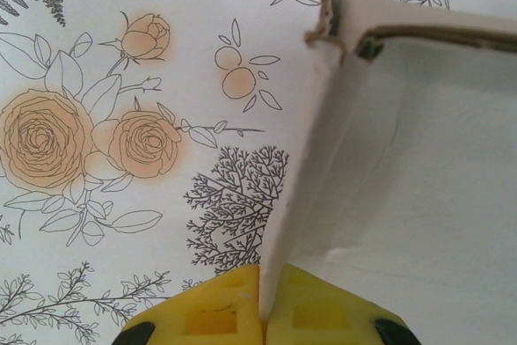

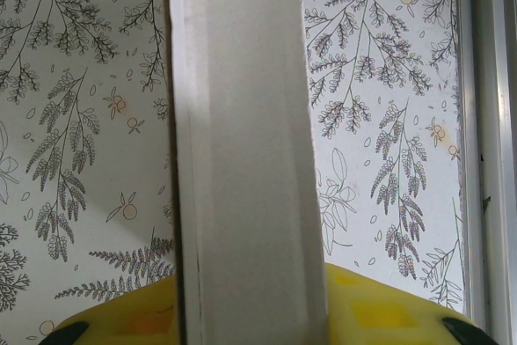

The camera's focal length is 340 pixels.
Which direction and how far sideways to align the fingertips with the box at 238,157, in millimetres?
Left by 5 mm
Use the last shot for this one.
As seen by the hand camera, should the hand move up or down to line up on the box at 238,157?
Up
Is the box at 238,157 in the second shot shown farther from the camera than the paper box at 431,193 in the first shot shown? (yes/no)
No
